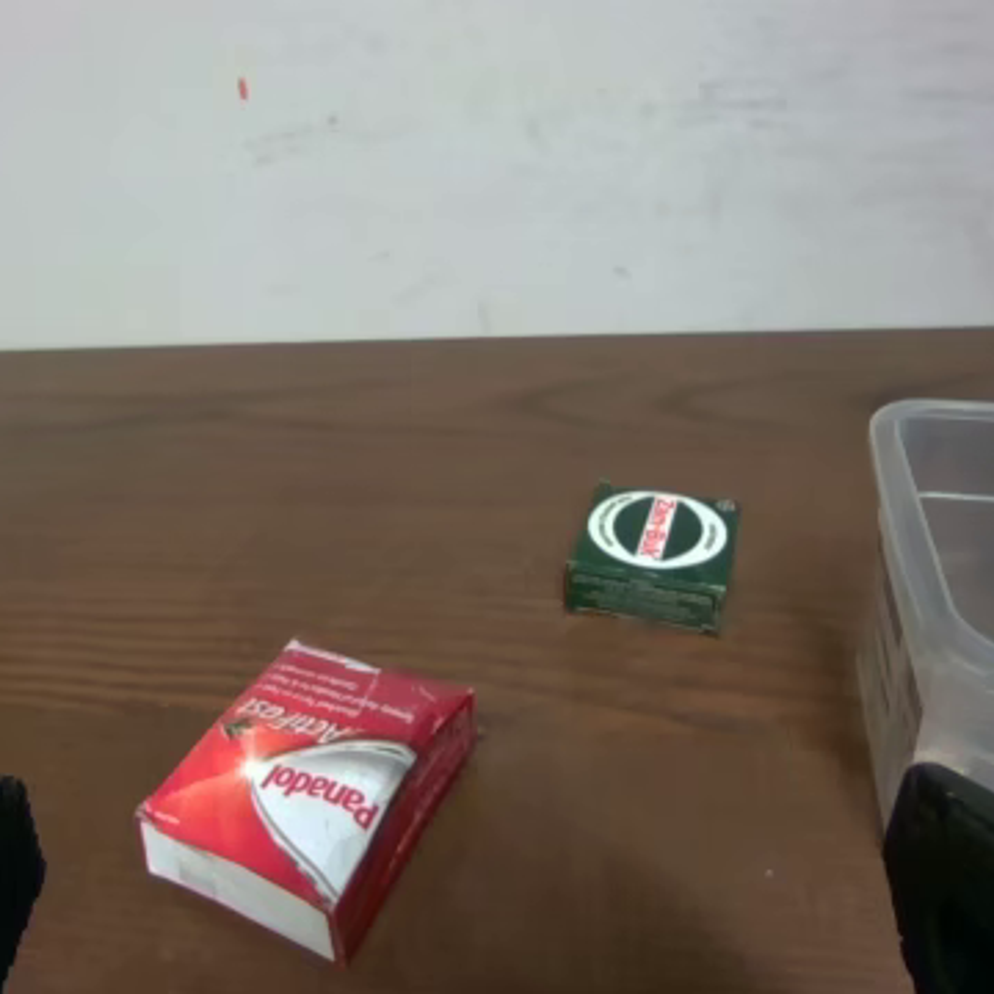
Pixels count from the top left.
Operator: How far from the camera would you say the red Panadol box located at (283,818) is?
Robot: approximately 252 mm
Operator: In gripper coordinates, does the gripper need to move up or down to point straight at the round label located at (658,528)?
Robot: down
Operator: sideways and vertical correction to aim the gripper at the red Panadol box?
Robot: 44 mm to the left / 120 mm down
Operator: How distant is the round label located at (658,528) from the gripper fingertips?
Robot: approximately 289 mm
